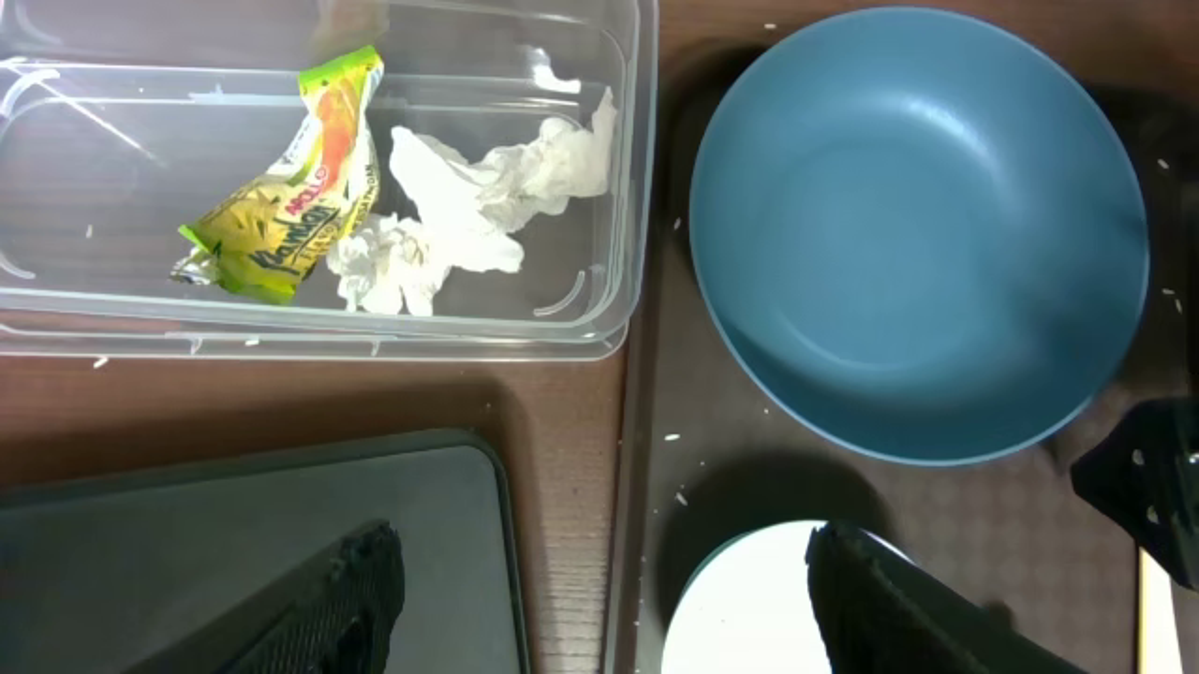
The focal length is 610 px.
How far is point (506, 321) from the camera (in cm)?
28.4
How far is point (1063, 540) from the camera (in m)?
0.292
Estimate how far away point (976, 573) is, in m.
0.288
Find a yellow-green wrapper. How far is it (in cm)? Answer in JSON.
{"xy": [291, 195], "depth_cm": 25.9}
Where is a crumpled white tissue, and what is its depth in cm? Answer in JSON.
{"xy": [471, 208], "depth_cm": 25.7}
